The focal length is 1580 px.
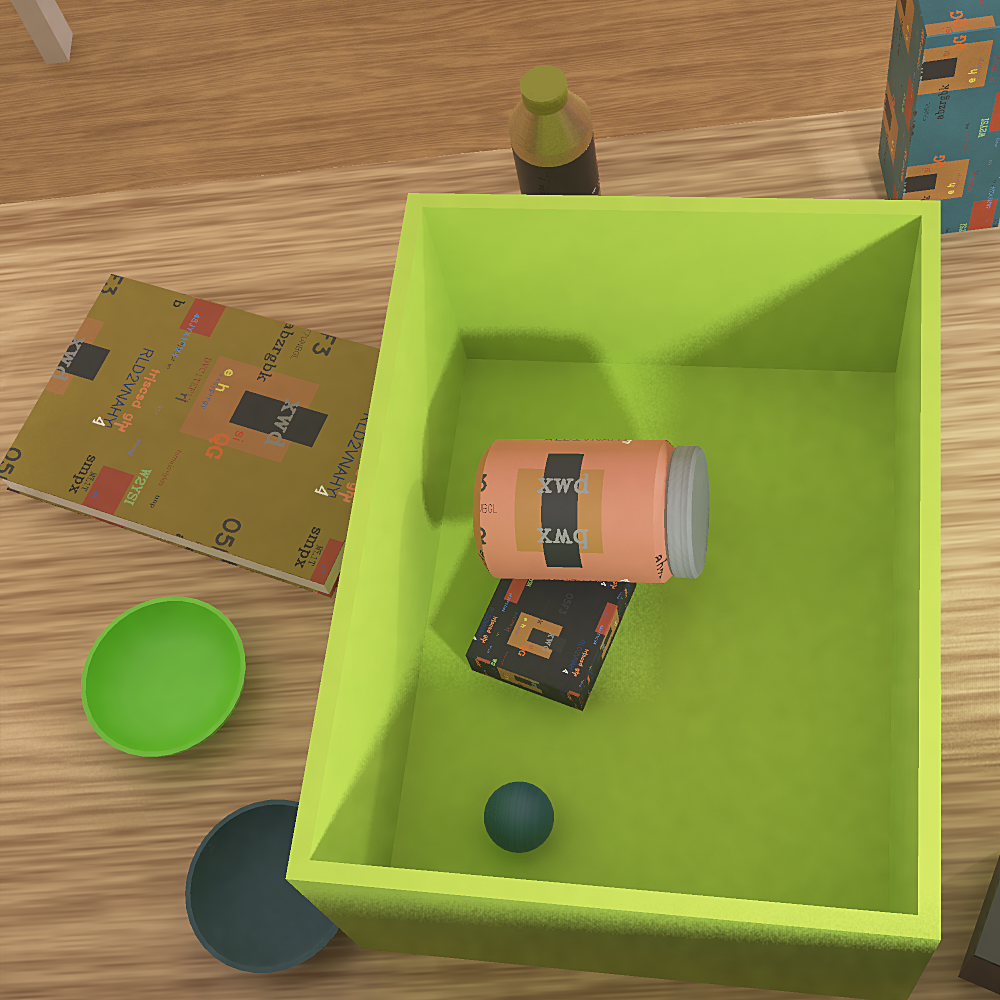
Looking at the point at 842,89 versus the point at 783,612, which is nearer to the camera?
the point at 783,612

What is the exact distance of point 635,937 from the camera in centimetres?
77.3

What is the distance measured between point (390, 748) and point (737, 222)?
14.04 inches

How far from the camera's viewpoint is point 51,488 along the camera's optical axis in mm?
1039

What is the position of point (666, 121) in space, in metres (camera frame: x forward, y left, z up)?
(2.146, -0.226, 0.513)

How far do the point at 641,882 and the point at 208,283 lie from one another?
0.522 meters

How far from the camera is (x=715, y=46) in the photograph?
7.193 feet

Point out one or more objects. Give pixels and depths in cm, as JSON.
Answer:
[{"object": "jar", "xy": [591, 510], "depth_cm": 87.0}, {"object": "bottle", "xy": [553, 137], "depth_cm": 102.0}]

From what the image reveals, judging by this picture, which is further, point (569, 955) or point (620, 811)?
point (620, 811)

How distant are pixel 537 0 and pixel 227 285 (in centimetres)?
130.9

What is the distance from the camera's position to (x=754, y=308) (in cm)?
96.7

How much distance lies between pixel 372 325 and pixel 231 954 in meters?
0.430

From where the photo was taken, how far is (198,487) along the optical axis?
3.361ft

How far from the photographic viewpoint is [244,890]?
918 mm

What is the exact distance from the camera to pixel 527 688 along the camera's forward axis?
0.946 m

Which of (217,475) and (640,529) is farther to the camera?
(217,475)

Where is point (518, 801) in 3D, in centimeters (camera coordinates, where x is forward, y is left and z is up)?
(88.1, -1.0, -16.8)

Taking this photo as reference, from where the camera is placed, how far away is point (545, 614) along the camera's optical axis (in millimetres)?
942
